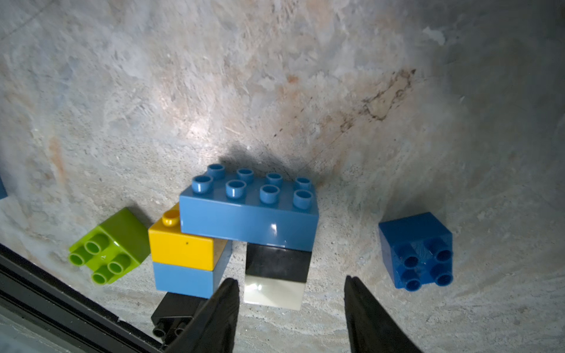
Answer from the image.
- left/right distance from the fingertips to the yellow brick at [177, 249]
- Left 2.3 inches.
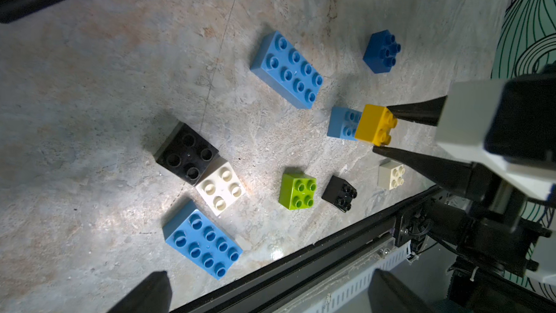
- left/right distance from the fingertips to the yellow brick at [378, 120]
- Right 4.2 inches.
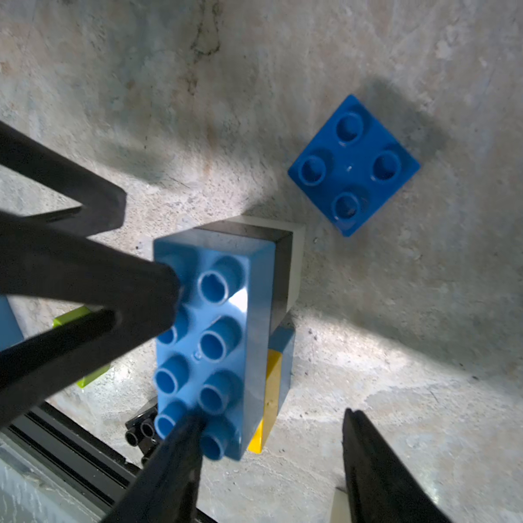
- left/right distance from the fingertips to the yellow brick at [275, 371]
- Right 0.1 inches.
